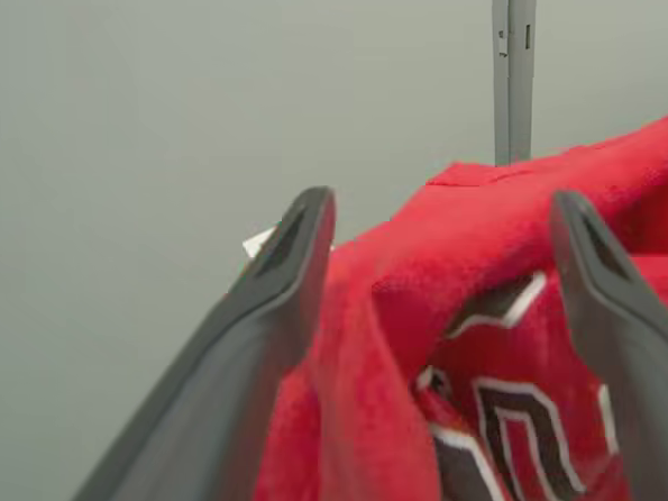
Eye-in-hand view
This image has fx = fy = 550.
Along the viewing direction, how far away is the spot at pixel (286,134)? Somewhere near 25 in.
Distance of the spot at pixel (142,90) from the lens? Roughly 21 in from the viewpoint.
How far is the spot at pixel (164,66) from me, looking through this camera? 21 in or so.
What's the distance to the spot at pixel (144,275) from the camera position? Somewhere near 25 in.
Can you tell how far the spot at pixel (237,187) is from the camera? I'd say 25 in.
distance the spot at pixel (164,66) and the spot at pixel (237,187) 6 in or so.
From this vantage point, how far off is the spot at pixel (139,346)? About 26 in.
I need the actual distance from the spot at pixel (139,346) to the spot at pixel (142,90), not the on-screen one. The distance is about 11 in.
